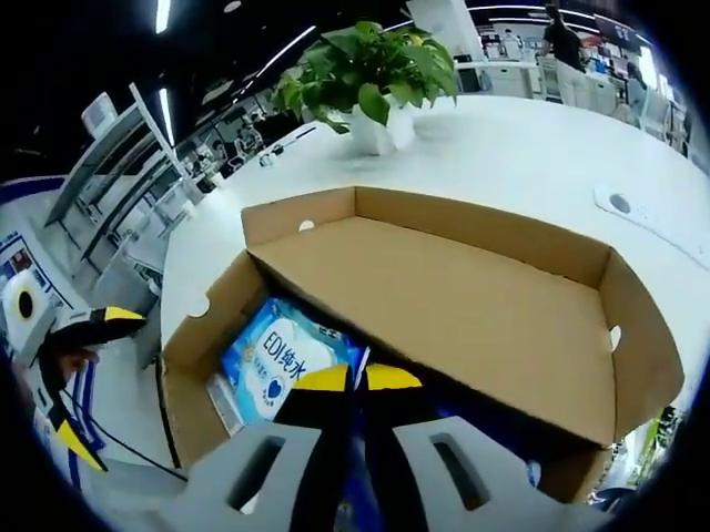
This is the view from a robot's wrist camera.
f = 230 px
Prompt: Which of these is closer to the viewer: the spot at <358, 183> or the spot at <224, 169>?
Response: Closer: the spot at <358, 183>

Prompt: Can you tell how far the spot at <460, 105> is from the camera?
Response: Approximately 22.3 inches.

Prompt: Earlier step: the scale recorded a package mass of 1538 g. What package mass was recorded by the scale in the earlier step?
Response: 1538 g

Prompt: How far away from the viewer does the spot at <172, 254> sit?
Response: Roughly 28.8 inches from the viewpoint.

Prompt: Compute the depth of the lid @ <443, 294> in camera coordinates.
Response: Estimated at 5.2 inches.

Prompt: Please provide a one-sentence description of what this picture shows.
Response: A gripper with yellow-tipped black fingers is positioned over a cardboard box holding a blue and white package, on a white table in an office-like room, with a potted plant behind the box and a second, similar gripper at the left.

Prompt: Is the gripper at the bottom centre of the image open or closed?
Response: Closed, or very nearly so.

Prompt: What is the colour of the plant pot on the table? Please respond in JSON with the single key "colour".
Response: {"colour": "white"}

